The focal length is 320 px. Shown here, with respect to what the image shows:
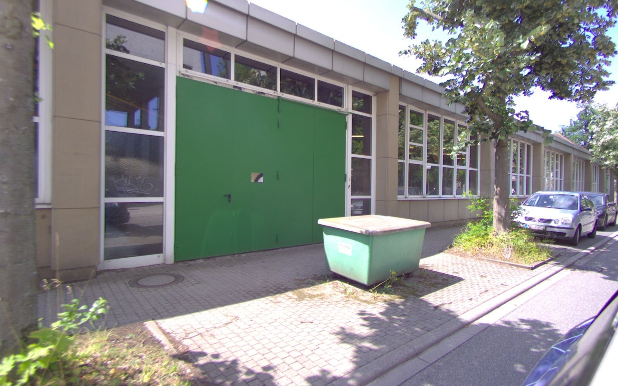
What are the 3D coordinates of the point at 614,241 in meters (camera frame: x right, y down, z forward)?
(9.60, 1.55, 9.89)

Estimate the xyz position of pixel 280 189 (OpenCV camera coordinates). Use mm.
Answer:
(-576, 2, 7497)

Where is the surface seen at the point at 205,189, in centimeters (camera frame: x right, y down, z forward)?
(-197, 0, 635)

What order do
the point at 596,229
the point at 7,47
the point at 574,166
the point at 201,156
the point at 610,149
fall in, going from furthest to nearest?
1. the point at 574,166
2. the point at 610,149
3. the point at 596,229
4. the point at 201,156
5. the point at 7,47

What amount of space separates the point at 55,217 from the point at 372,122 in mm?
7941

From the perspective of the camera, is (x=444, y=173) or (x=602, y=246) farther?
(x=444, y=173)

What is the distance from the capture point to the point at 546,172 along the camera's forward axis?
19.2 metres

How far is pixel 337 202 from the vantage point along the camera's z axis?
28.6 ft

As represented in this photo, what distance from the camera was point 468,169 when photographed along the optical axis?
13.8 metres

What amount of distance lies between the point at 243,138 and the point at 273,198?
1.49 meters

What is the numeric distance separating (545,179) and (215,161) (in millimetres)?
20618

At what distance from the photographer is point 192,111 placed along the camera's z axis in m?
6.15

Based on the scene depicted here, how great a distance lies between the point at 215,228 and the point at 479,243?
6.01 m

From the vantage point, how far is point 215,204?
6453mm

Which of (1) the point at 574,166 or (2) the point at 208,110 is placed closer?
(2) the point at 208,110

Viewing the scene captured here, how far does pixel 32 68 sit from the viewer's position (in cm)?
203

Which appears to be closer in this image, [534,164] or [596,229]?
[596,229]

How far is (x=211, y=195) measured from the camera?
6414 mm

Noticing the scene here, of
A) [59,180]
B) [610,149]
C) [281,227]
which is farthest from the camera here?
[610,149]

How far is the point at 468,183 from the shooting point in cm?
1381

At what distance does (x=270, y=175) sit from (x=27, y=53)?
5.38m

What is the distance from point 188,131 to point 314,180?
10.9 feet

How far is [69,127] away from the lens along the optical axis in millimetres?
4527
